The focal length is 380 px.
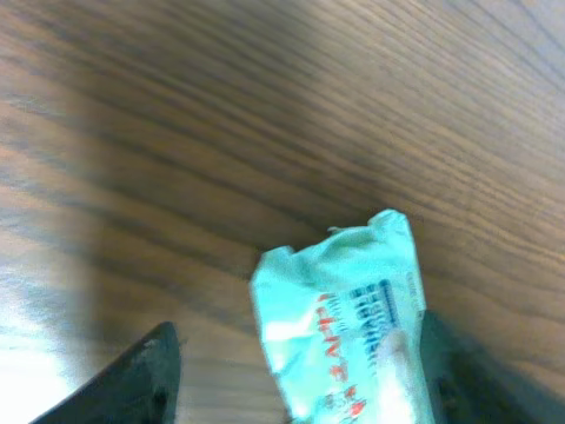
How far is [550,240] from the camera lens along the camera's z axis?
0.229 metres

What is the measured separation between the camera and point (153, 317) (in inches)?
5.07

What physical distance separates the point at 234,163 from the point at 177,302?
5.5 centimetres

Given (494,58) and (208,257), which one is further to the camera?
(494,58)

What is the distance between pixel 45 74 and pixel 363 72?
0.418 feet

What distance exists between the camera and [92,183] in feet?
0.408

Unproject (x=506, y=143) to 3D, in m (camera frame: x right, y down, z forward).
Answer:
(0.130, -0.040, 0.218)

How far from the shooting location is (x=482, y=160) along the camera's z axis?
0.681 ft

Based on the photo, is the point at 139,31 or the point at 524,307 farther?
the point at 524,307

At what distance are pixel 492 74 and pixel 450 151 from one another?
63 mm

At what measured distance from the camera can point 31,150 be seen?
11.8cm

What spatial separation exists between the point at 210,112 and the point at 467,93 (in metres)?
0.146

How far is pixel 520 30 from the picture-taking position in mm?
234

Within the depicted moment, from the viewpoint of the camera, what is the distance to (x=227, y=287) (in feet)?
0.461

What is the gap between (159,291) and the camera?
13.0cm

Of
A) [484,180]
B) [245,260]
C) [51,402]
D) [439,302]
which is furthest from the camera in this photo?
[484,180]

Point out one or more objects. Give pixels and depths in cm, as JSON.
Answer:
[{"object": "green packet", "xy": [336, 309], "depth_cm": 12.9}]

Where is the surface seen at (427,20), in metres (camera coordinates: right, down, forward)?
(0.077, -0.101, 0.198)
